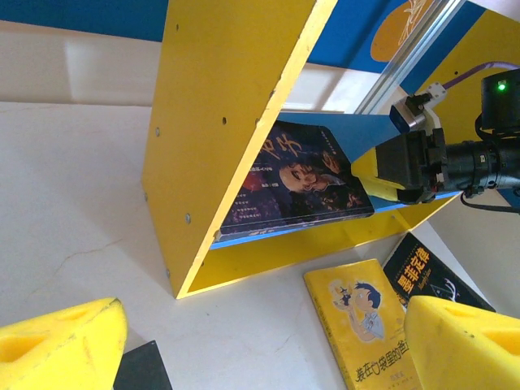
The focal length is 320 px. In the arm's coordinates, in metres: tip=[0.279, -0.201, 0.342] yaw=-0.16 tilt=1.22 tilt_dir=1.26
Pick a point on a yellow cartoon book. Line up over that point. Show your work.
Yellow cartoon book: pixel (360, 310)
Where the gripper would land: below the image
Gap right in the image ≈ 0.281 m
Gap up in the image ≈ 0.161 m
Image right, in the arm's axes = (cos(yaw), sin(yaw)) = (cos(-0.16), sin(-0.16)) = (0.987, -0.159)
Image up, in the arm's axes = (-sin(yaw), cos(yaw)) = (0.159, 0.987)
Move = gap right × image right + gap up × image up = 0.281 × (0.987, -0.159) + 0.161 × (0.159, 0.987) = (0.303, 0.114) m
Goal = tip + move = (0.279, -0.201) + (0.303, 0.114) = (0.582, -0.087) m
Length of the move = √(0.303² + 0.114²) = 0.324 m
Lined up before the move (within 0.02 m)? 0.324 ≥ 0.02, so no
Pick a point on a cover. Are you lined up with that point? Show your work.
Cover: pixel (301, 184)
Where the gripper would land: below the image
Gap right in the image ≈ 0.104 m
Gap up in the image ≈ 0.219 m
Image right, in the arm's axes = (cos(yaw), sin(yaw)) = (cos(-0.16), sin(-0.16)) = (0.987, -0.159)
Image up, in the arm's axes = (-sin(yaw), cos(yaw)) = (0.159, 0.987)
Move = gap right × image right + gap up × image up = 0.104 × (0.987, -0.159) + 0.219 × (0.159, 0.987) = (0.137, 0.200) m
Goal = tip + move = (0.279, -0.201) + (0.137, 0.200) = (0.416, -0.001) m
Length of the move = √(0.137² + 0.200²) = 0.242 m
Lined up (within 0.02 m)? 0.242 ≥ 0.02, so no
